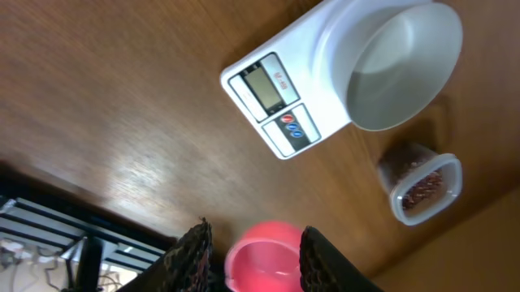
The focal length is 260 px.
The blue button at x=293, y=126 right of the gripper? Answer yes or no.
Yes.
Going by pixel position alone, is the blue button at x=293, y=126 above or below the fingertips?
Above.
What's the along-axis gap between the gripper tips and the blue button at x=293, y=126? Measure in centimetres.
23.0 cm.
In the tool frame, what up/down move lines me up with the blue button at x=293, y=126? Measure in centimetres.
4.7 cm down.
